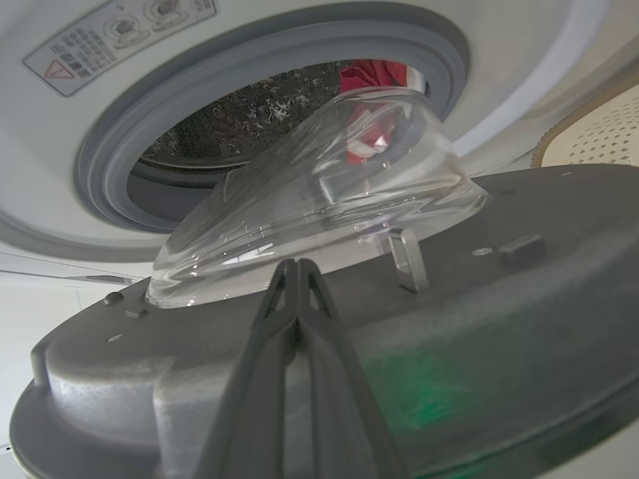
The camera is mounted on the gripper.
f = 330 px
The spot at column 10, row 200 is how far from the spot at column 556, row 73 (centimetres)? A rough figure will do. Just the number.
38

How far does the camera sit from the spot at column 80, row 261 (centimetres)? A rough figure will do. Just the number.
33

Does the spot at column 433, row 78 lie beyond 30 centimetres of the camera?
No.

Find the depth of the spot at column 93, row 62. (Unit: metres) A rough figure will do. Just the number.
0.13

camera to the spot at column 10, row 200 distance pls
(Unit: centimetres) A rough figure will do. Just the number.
19

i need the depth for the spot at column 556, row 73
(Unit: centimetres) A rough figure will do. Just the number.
26

